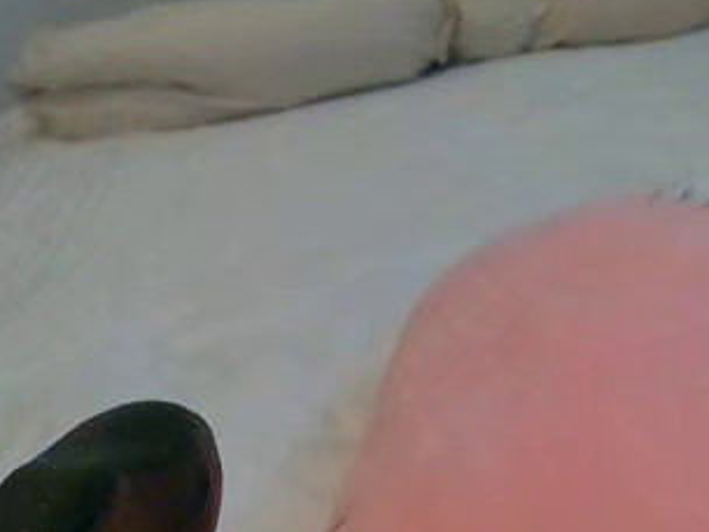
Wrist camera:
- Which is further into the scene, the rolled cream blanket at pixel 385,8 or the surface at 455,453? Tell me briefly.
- The more distant is the rolled cream blanket at pixel 385,8.
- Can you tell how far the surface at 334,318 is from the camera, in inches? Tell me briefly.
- The depth is 25 inches.
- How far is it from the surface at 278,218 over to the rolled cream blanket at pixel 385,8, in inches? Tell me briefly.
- Somewhere around 14 inches.
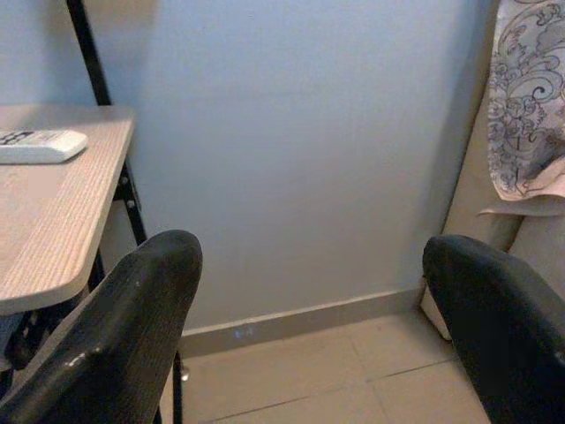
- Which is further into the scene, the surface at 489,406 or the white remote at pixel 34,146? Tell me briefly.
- The more distant is the white remote at pixel 34,146.
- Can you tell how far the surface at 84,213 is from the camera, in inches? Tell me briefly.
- The depth is 11 inches.
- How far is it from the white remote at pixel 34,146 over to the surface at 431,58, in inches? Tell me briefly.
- Somewhere around 25 inches.
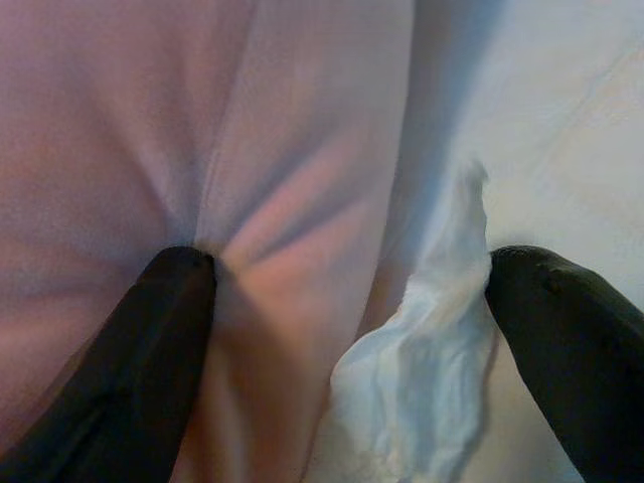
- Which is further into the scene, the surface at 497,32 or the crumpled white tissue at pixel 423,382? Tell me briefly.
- The more distant is the surface at 497,32.
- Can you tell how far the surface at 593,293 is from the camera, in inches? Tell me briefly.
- The depth is 3 inches.
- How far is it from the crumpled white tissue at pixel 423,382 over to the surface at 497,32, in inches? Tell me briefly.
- Somewhere around 5 inches.
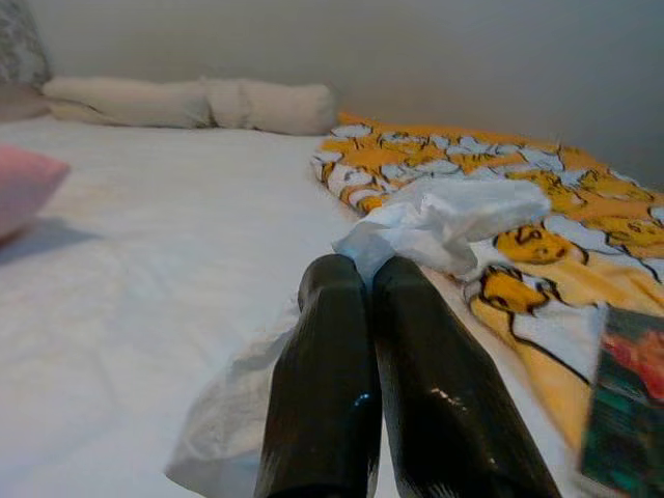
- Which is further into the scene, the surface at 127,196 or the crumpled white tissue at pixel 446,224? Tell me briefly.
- The more distant is the surface at 127,196.
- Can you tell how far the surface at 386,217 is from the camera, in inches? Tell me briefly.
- The depth is 4 inches.
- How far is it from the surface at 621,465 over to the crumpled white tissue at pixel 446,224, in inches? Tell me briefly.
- Somewhere around 10 inches.
